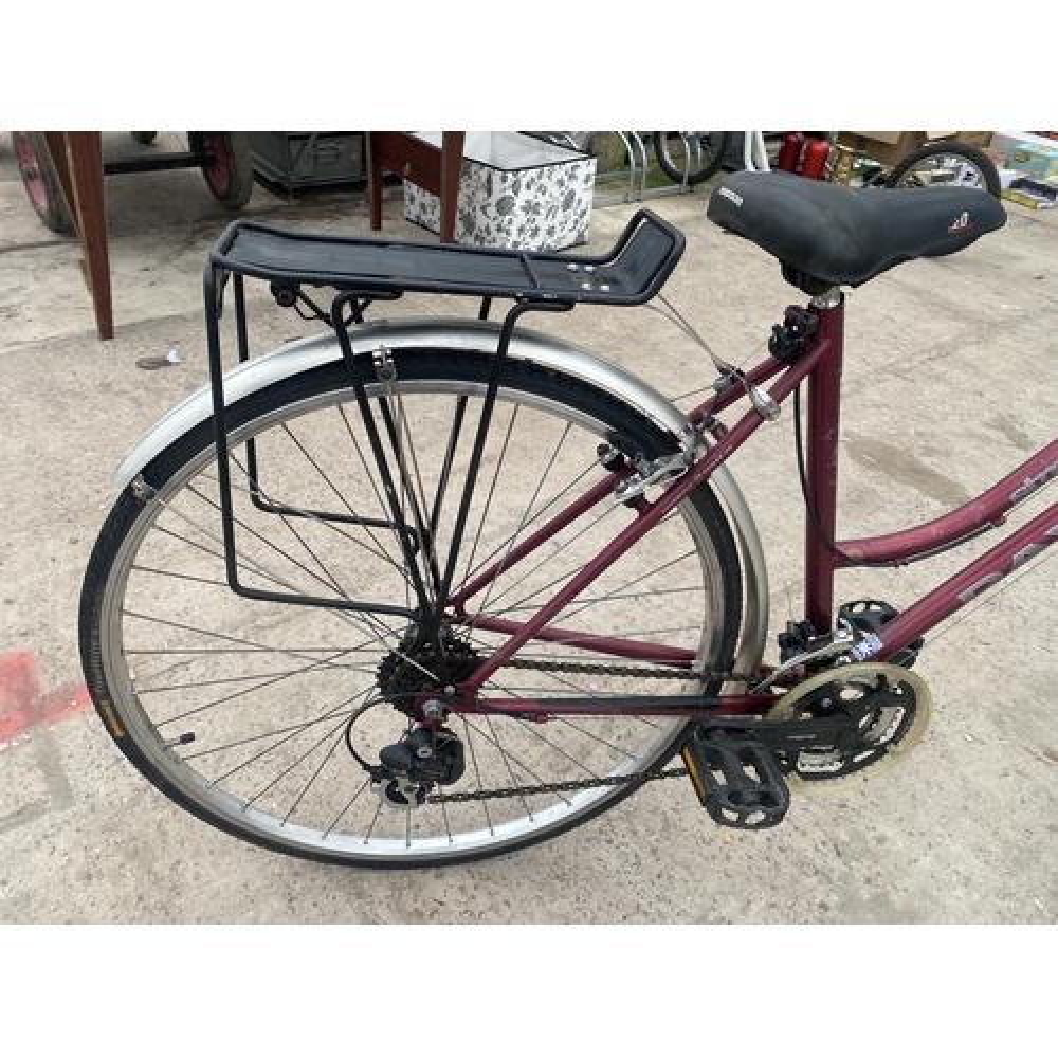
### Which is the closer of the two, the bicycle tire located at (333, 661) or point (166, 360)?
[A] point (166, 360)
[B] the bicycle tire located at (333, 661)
[B]

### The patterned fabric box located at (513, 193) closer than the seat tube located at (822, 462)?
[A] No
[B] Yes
[A]

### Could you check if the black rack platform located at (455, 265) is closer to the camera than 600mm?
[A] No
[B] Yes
[A]

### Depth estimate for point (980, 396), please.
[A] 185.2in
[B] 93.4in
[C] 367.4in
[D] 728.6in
[B]

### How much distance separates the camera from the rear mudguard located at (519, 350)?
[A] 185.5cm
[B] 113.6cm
[B]

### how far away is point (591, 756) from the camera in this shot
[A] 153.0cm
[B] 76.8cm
[A]

